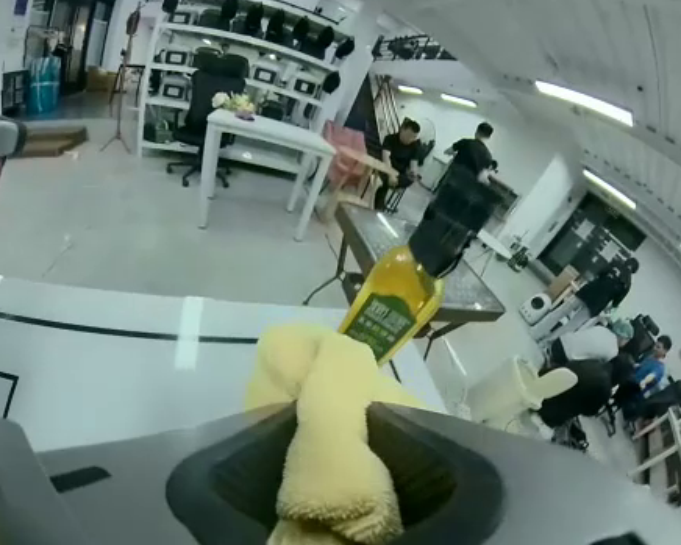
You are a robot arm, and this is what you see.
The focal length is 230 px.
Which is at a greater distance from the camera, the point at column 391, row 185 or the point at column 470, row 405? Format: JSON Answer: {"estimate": "point at column 391, row 185"}
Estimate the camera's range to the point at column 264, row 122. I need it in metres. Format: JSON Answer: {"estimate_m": 1.51}
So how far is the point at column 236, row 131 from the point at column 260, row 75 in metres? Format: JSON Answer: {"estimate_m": 1.54}
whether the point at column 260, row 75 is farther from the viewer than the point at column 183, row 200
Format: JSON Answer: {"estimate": true}
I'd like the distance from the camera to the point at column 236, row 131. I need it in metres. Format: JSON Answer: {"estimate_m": 1.27}
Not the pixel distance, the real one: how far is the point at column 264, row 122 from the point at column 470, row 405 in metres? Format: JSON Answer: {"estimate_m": 2.35}
